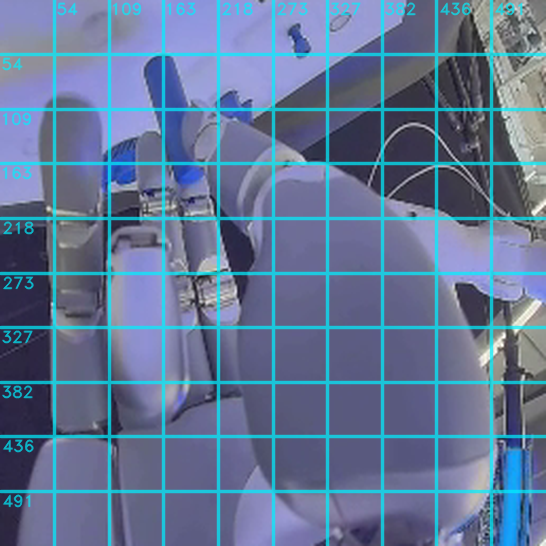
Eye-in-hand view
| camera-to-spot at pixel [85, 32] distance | 10.5 centimeters. |
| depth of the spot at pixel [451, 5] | 26.4 centimeters. |
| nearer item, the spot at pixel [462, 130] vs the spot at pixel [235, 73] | The spot at pixel [235, 73]. |
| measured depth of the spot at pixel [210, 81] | 21.1 centimeters. |
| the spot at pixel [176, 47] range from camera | 15.5 centimeters. |
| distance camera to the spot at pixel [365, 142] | 70.2 centimeters. |
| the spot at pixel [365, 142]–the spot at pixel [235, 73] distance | 57.7 centimeters. |
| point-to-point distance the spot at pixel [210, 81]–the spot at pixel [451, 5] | 33.4 centimeters. |
